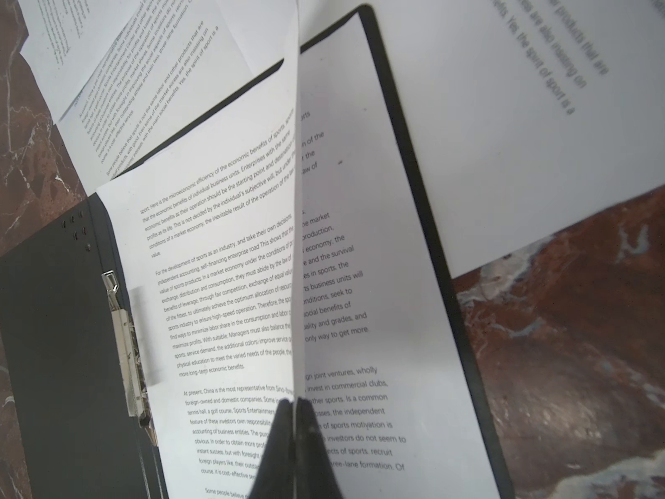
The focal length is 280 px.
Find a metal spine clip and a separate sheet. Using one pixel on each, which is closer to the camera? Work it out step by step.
Metal spine clip: at (139, 409), depth ≈ 21.9 cm
Separate sheet: at (72, 28), depth ≈ 24.3 cm
Comparison: 21.9 < 24.3
Closer: metal spine clip
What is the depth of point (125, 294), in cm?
22.6
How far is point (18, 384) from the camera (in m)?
0.333
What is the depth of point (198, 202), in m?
0.187
